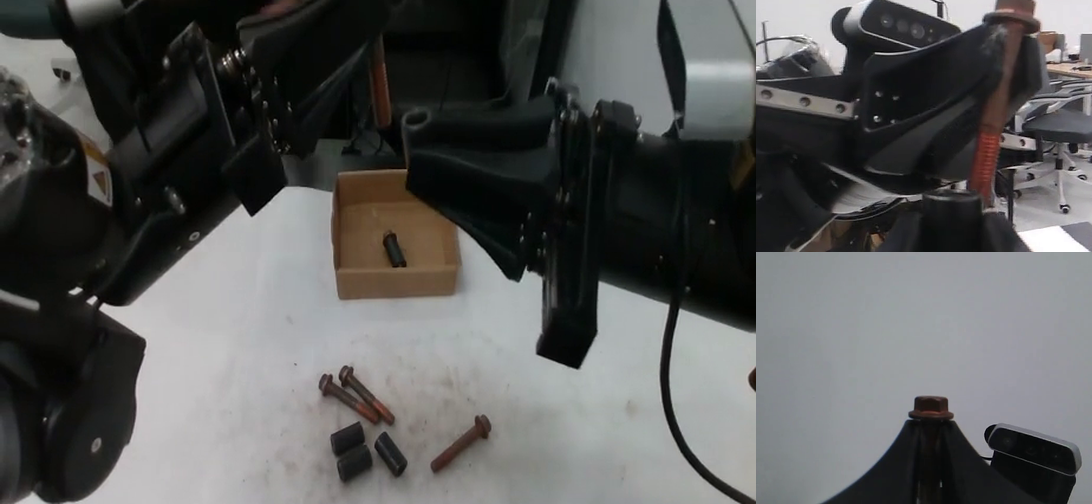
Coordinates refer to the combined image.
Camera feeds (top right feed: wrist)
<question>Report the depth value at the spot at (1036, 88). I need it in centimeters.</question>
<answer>14.3</answer>
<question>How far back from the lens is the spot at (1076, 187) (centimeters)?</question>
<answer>286.1</answer>
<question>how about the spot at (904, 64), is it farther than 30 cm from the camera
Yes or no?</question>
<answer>No.</answer>
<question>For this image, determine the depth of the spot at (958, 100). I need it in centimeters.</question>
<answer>15.1</answer>
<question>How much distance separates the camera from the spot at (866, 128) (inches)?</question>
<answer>7.4</answer>
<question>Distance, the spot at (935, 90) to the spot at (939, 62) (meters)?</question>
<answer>0.012</answer>
